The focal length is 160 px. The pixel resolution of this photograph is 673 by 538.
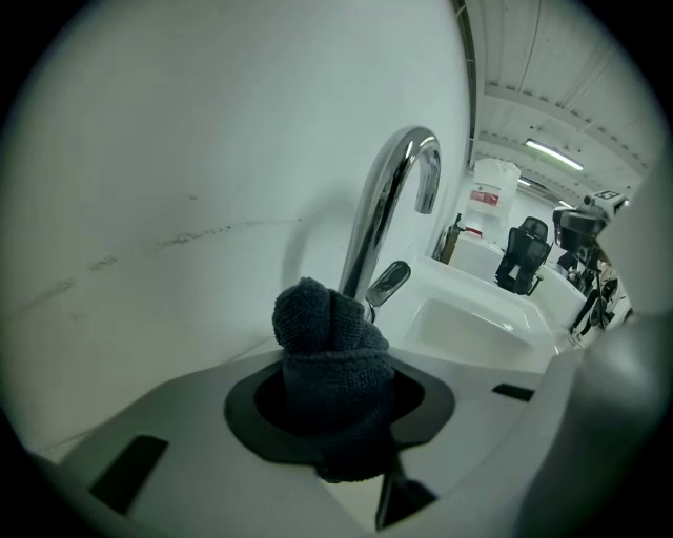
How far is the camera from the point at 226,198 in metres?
0.093

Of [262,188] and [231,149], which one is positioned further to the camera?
[262,188]

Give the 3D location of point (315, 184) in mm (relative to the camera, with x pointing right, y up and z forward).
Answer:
(-19, 81, 143)

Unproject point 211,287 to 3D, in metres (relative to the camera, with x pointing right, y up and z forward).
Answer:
(-0.099, -0.016, 0.108)

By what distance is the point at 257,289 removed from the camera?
0.143 metres

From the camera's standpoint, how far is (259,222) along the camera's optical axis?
119 mm

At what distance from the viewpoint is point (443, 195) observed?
0.860m

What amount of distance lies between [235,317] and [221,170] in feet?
0.415

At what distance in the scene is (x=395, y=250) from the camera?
0.414 m

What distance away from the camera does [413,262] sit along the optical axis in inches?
20.22

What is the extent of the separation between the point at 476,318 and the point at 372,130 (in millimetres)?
451

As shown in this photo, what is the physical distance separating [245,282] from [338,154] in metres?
0.156

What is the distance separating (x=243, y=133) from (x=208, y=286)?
0.379ft

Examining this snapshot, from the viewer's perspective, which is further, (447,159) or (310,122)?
(447,159)

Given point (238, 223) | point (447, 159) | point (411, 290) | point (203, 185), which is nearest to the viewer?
point (203, 185)

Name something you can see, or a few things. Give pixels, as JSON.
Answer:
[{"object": "small lever", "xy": [386, 283]}, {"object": "curved chrome sink faucet", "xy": [380, 200]}, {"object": "bunched dark grey knitted cloth", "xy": [328, 342]}]

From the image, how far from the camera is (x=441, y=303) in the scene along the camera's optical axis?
35.6 centimetres

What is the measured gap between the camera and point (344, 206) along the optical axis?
186 mm
